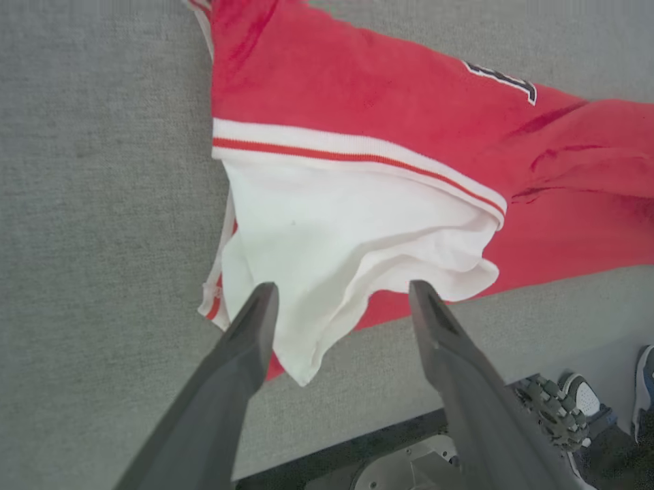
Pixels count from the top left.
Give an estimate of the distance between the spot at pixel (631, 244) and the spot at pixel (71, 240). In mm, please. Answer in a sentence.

In the real scene, the spot at pixel (631, 244) and the spot at pixel (71, 240) are separated by 413mm, point to point.

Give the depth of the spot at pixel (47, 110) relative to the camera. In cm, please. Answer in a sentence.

The distance from the camera to the spot at pixel (47, 110) is 14.9cm.

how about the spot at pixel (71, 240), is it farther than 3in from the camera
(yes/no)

yes

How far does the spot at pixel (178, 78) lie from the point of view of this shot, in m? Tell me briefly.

The spot at pixel (178, 78) sits 0.166m from the camera.

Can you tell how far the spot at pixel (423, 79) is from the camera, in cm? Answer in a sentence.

From where the picture was taken, the spot at pixel (423, 79) is about 18.9cm away.

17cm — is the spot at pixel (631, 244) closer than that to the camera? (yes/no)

no

